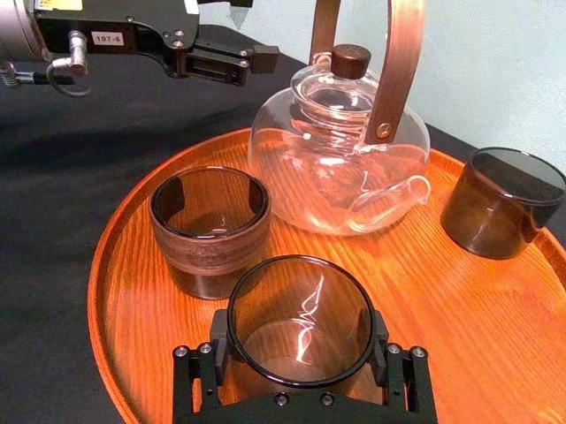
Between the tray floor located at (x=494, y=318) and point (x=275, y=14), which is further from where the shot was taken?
point (x=275, y=14)
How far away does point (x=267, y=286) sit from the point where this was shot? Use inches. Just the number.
7.2
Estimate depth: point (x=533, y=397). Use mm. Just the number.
186
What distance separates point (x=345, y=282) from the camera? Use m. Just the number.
0.177
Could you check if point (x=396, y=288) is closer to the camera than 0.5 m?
Yes.
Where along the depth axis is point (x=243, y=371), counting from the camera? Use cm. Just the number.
15.4
